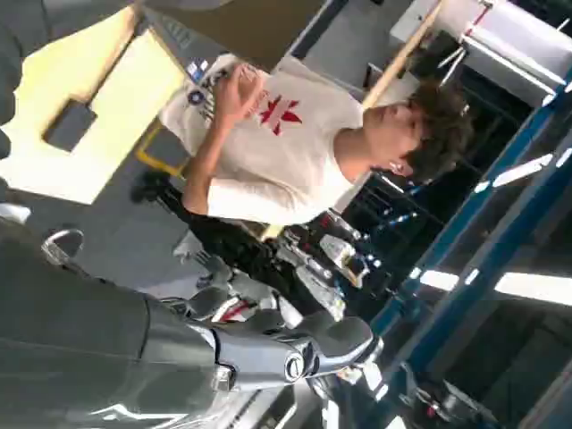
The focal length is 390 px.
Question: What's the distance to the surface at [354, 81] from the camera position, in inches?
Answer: Its depth is about 111.8in.

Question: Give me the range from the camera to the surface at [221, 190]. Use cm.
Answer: About 91.1cm from the camera.

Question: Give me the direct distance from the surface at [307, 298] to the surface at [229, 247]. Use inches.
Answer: Looks like 20.3in.

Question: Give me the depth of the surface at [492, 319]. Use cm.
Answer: Maybe 372.9cm.

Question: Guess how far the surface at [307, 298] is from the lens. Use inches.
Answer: Looks like 80.3in.

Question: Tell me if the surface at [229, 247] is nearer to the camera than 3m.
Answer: Yes.

